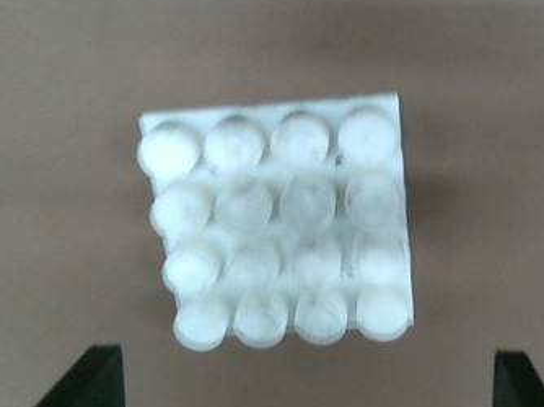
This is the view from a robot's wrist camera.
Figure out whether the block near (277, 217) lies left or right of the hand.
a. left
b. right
a.
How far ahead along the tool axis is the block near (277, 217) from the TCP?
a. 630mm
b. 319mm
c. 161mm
c.
